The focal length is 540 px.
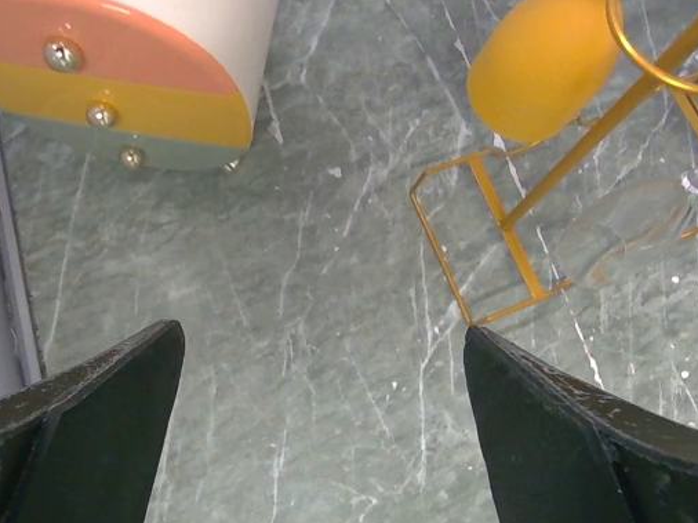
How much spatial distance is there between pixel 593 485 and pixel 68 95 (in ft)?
1.45

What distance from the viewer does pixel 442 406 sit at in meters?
0.51

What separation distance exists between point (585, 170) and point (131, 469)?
570 mm

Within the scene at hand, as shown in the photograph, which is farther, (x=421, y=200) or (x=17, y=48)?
(x=421, y=200)

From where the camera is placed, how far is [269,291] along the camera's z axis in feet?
1.73

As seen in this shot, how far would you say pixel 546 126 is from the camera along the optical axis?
1.208 ft

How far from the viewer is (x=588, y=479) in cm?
8.6

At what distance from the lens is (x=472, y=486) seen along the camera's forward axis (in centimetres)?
49.7

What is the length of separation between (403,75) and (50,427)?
1.865 ft

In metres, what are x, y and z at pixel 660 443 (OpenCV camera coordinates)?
(0.044, 0.026, 0.077)

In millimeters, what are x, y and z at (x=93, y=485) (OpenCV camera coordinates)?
(-48, 42, 98)

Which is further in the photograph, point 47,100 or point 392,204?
point 392,204

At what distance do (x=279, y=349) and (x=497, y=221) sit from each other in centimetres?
25.3

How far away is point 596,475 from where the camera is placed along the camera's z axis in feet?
0.27

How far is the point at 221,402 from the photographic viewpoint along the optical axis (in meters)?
0.50

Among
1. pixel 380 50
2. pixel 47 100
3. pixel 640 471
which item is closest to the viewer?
pixel 640 471

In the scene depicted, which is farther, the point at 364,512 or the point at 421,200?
the point at 421,200

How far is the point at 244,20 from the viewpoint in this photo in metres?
0.39

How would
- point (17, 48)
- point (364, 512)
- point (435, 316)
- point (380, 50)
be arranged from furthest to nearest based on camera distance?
point (380, 50) → point (435, 316) → point (364, 512) → point (17, 48)

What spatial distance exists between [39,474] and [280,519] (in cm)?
44.5

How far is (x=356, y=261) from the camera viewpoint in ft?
1.77

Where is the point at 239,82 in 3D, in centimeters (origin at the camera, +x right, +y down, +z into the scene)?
(-7.9, -12.9, 38.7)

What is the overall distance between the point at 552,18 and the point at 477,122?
10.86 inches
